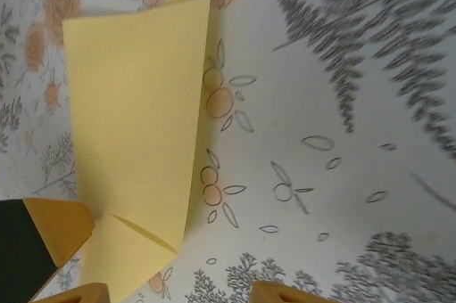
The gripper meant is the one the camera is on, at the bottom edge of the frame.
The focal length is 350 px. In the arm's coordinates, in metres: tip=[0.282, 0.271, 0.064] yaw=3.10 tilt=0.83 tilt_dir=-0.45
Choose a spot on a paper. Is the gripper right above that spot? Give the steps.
Paper: pixel (135, 64)
Going straight down, the gripper lands at: (275, 251)
Offset right in the image ≈ -0.070 m
Offset up in the image ≈ 0.072 m
Image right, in the arm's axes = (cos(yaw), sin(yaw)) = (cos(3.10), sin(3.10)) = (-0.999, 0.042)
Image up, in the arm's axes = (-sin(yaw), cos(yaw)) = (-0.042, -0.999)
Move = offset right · image right + offset up · image up = -0.070 · (-0.999, 0.042) + 0.072 · (-0.042, -0.999) = (0.067, -0.075) m
New position = tip + move = (0.282, 0.271) + (0.067, -0.075) = (0.349, 0.196) m
Length of the move = √(0.067² + (-0.075)²) = 0.101 m
Lined up (within 0.02 m)? 0.101 ≥ 0.02, so no
